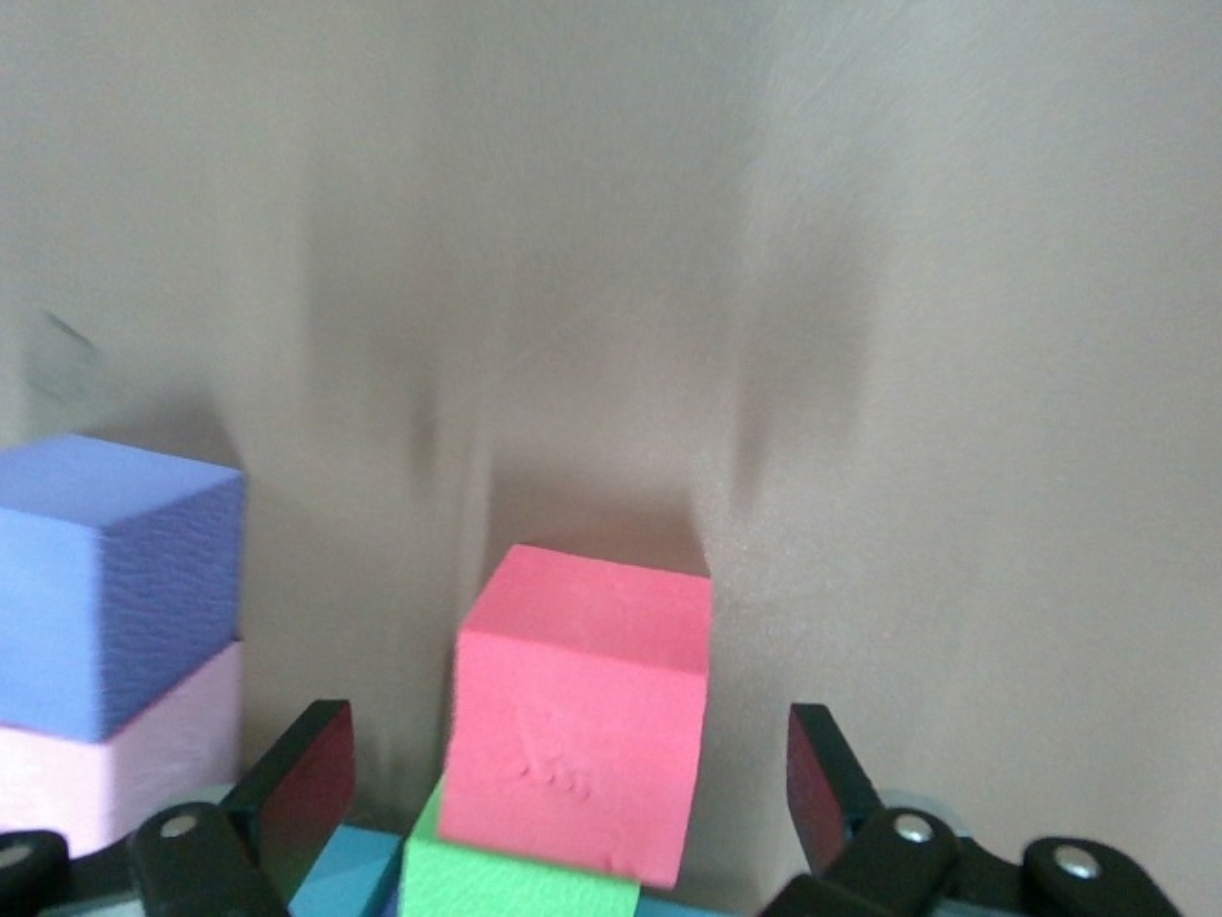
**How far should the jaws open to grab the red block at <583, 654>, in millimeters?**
Probably around 58 mm.

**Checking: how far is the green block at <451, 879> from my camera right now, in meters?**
Approximately 0.185 m.

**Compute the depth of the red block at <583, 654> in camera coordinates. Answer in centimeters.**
The depth is 17.1 cm.

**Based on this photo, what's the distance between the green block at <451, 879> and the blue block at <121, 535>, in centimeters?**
Estimated: 12.0 cm.

